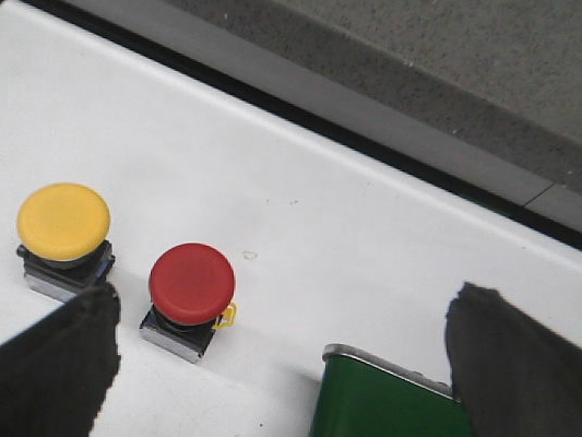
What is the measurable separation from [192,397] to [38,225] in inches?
4.75

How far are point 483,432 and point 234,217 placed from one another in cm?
25.4

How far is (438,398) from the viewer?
0.252 m

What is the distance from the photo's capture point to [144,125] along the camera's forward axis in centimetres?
36.0

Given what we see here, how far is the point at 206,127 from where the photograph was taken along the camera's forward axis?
37.3 centimetres

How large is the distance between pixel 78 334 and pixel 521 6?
397 millimetres

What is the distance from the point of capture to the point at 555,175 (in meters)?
0.356

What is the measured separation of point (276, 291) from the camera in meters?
0.329

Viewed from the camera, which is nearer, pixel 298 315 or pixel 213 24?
pixel 298 315

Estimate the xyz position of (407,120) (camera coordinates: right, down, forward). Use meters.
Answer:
(0.081, -0.067, 0.368)

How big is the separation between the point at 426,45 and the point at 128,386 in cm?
26.3

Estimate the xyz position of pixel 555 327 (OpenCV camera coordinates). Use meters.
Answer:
(0.183, 0.075, 0.379)

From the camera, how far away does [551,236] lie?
1.380 ft

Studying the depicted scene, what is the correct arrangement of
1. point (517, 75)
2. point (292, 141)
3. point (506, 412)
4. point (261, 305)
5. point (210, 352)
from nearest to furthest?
1. point (506, 412)
2. point (210, 352)
3. point (261, 305)
4. point (517, 75)
5. point (292, 141)

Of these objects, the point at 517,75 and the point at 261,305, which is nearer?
the point at 261,305

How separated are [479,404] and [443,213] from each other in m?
0.302

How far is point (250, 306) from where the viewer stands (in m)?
0.320

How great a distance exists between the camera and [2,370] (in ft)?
0.255

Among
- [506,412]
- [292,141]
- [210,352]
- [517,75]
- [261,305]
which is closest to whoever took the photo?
[506,412]

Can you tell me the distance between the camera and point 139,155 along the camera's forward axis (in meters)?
0.347

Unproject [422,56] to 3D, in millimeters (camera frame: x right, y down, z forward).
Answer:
(80, -100, 327)

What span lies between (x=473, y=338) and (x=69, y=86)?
328 mm

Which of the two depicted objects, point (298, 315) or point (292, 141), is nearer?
point (298, 315)
